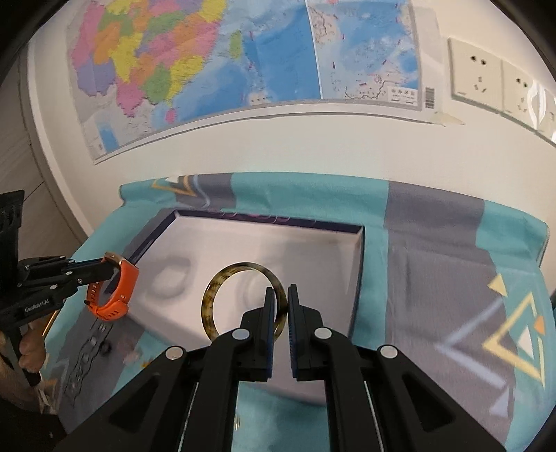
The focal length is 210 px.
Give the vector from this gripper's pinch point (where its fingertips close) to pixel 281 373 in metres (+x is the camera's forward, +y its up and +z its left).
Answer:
(0.027, -0.076, -0.001)

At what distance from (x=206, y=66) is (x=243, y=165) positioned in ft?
0.619

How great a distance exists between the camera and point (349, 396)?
0.043 m

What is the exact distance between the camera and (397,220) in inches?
10.99

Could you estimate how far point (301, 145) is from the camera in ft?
0.947

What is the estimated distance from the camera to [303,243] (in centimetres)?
26.3

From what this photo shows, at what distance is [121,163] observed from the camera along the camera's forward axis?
0.463 meters

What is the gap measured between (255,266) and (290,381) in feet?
0.338

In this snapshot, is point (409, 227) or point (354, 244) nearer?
point (354, 244)

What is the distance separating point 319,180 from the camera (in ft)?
0.994

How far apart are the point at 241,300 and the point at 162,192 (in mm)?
367

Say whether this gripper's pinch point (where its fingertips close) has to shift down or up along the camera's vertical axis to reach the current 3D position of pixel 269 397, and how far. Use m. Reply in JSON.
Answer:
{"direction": "down", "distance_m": 0.093}

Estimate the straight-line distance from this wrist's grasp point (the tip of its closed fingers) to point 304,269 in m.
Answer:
0.109

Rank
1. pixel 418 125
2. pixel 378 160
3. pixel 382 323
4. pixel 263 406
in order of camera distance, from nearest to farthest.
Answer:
1. pixel 263 406
2. pixel 382 323
3. pixel 418 125
4. pixel 378 160

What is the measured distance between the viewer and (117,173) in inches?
19.64

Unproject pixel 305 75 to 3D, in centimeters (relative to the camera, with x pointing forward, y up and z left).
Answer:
(21.5, 21.5, -3.4)

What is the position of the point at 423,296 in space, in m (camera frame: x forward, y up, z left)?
(0.178, -0.058, -0.149)

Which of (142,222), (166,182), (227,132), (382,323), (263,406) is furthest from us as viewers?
(166,182)

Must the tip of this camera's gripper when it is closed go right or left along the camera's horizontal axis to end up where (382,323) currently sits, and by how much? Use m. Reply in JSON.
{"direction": "right", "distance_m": 0.095}

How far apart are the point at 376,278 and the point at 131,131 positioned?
1.875ft

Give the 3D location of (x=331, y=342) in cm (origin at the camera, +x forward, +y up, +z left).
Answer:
(6.8, -3.6, -1.9)

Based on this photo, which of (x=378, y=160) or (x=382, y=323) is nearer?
(x=382, y=323)

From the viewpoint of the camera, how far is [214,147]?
0.341 meters

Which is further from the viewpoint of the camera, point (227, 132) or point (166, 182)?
point (166, 182)

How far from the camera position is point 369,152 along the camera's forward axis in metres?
0.258

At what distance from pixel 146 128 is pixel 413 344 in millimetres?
570

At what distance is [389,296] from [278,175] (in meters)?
0.237
